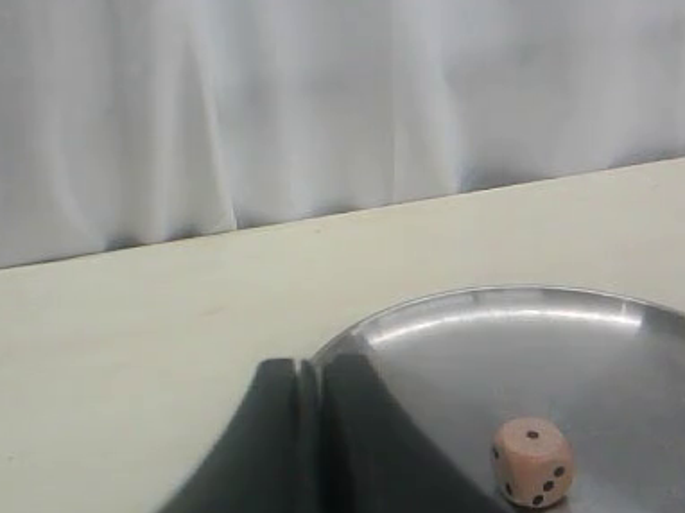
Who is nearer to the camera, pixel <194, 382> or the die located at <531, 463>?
die located at <531, 463>
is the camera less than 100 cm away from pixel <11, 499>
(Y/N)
Y.
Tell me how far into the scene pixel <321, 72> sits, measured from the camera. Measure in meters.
0.661
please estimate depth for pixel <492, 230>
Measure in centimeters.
66.3
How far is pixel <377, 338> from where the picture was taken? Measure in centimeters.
51.4
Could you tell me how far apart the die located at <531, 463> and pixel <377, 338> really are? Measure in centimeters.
15.0
